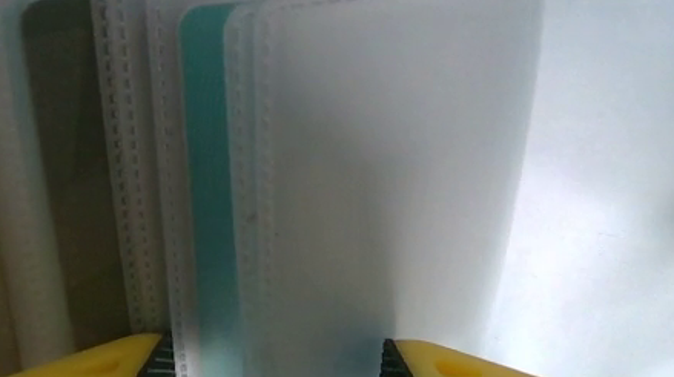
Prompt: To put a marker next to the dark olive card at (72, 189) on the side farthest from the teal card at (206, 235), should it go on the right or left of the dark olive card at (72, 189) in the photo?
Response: left

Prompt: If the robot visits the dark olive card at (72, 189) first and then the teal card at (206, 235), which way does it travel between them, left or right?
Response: right

